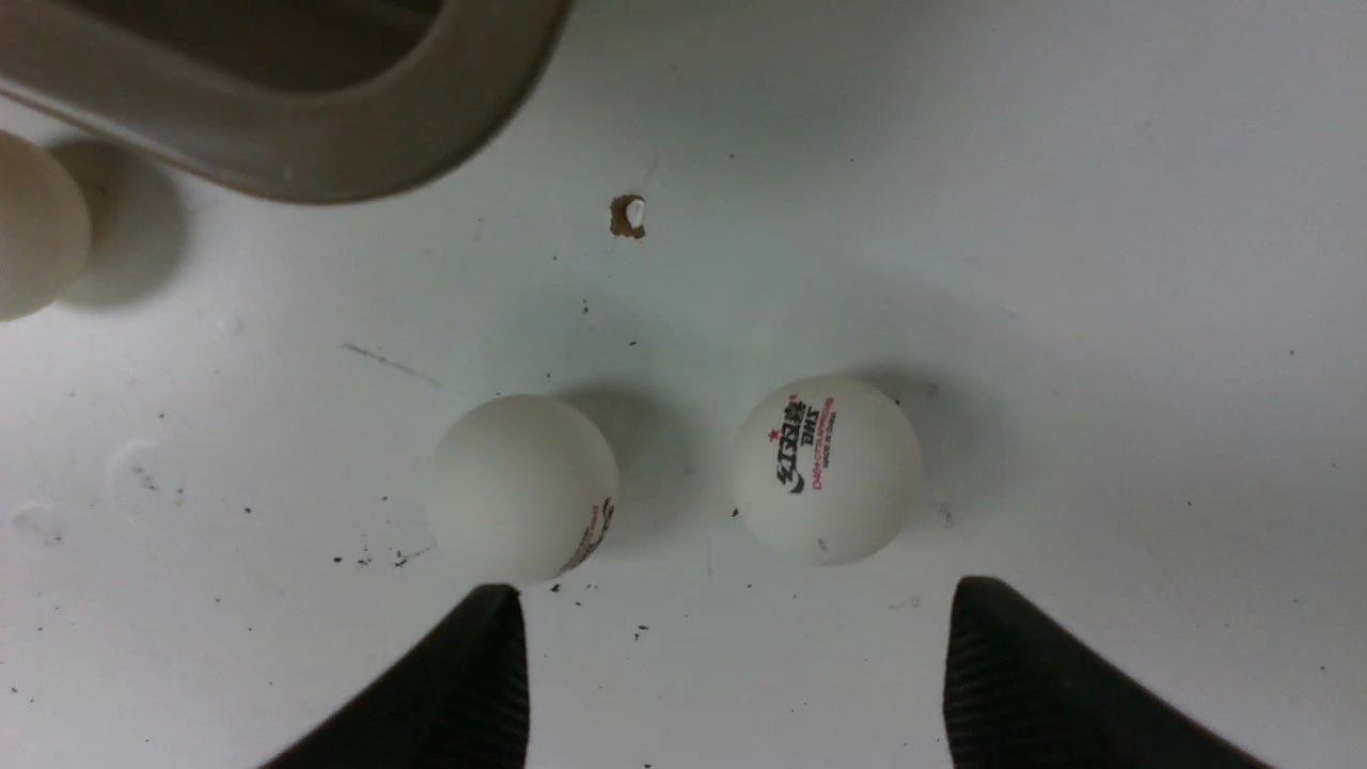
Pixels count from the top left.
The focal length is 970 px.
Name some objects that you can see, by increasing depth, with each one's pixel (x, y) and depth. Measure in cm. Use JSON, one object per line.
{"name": "brown plastic container", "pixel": [295, 100], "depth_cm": 12.6}
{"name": "white ping pong ball", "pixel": [827, 470], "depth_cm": 18.6}
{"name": "white ping pong ball", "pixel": [520, 489], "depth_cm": 18.9}
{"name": "white ping pong ball", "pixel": [45, 220], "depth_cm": 19.2}

